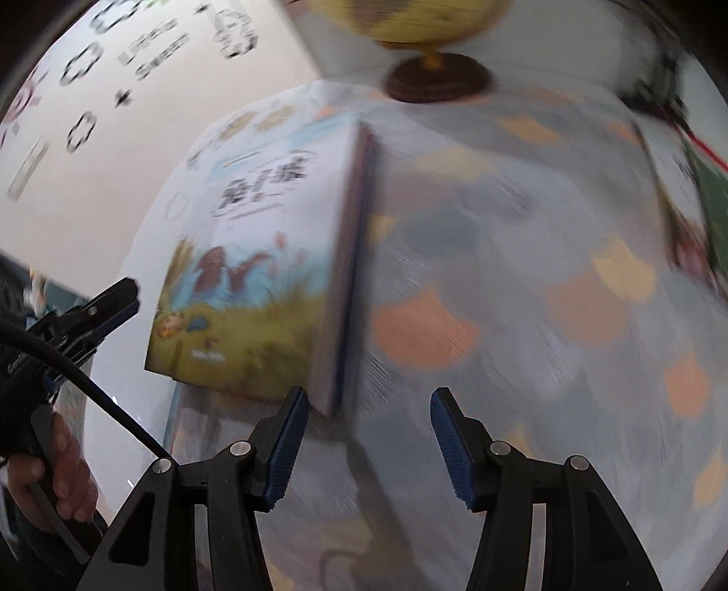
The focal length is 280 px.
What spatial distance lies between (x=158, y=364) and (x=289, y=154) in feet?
0.647

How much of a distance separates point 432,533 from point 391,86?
1.362 ft

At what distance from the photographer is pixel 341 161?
0.559ft

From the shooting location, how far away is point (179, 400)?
201mm

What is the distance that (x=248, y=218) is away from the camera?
0.184 metres

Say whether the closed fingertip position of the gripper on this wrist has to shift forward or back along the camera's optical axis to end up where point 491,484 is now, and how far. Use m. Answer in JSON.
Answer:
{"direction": "back", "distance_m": 0.066}

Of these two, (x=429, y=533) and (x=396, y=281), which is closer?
(x=429, y=533)

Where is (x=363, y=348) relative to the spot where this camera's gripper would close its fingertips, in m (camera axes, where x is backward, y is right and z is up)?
(-0.030, -0.003, 0.021)

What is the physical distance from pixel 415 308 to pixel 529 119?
0.732 ft

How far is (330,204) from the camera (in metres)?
0.159

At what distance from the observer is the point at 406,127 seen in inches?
8.42

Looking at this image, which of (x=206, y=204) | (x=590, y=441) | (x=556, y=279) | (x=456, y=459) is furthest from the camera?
(x=206, y=204)

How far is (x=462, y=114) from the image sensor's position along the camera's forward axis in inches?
7.94

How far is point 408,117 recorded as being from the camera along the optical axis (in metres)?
0.220

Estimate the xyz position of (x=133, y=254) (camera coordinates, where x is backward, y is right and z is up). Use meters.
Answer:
(-0.359, -0.413, 0.119)

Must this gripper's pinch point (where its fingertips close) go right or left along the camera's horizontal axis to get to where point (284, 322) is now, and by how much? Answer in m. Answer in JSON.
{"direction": "left", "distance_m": 0.044}

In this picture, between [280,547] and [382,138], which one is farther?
[382,138]

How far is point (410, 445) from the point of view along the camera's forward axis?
0.446ft

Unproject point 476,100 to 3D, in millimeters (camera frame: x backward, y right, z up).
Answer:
(-208, 114, 232)

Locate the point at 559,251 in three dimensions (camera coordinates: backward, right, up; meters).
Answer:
(-0.139, 0.118, 0.044)

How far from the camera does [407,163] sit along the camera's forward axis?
0.194 metres

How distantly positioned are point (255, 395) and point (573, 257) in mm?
201

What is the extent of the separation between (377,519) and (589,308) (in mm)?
169

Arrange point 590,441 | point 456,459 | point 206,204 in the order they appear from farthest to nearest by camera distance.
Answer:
point 206,204 → point 590,441 → point 456,459

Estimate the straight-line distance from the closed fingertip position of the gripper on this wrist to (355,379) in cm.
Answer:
2.8

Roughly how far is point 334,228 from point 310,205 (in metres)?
0.030

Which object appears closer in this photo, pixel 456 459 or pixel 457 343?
pixel 456 459
